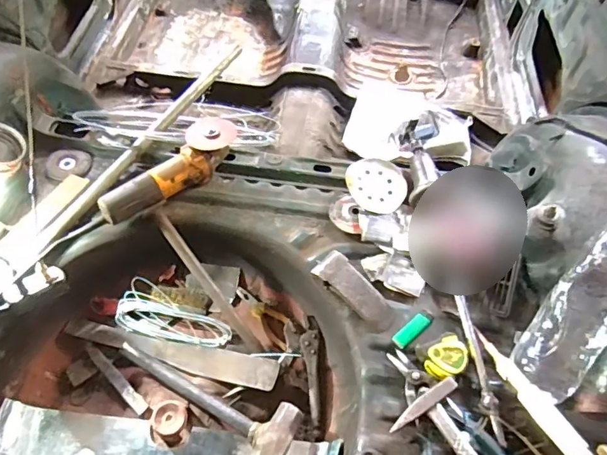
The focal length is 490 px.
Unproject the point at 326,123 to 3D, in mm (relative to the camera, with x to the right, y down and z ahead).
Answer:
(67, -305, 1443)

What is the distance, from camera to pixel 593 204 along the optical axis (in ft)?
2.619

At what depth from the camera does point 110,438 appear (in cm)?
84.3

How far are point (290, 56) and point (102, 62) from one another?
0.595 m

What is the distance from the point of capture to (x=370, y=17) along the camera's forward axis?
1.968 meters

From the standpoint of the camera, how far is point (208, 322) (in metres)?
0.956

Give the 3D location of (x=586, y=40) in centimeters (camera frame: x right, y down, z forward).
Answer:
(67.2, -44.5, 117.3)

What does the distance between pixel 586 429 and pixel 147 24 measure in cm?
177.1

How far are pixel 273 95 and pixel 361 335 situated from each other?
3.018 feet

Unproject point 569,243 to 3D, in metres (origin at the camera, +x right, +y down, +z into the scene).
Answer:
(0.426, 0.025, 0.791)

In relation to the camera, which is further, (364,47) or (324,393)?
(364,47)

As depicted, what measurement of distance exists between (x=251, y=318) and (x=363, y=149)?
66.9 centimetres

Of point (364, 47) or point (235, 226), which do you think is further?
point (364, 47)

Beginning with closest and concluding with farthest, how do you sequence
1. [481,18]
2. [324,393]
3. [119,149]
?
[324,393]
[119,149]
[481,18]

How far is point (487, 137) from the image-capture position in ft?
4.809

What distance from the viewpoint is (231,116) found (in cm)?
149.9

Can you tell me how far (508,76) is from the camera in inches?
63.62

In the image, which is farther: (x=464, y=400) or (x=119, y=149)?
(x=119, y=149)

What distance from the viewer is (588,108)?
1.096 meters

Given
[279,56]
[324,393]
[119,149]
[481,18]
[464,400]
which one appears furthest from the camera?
[481,18]

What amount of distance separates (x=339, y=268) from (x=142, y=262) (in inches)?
21.81

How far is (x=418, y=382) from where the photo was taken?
0.771 meters

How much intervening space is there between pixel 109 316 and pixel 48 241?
19.1 cm
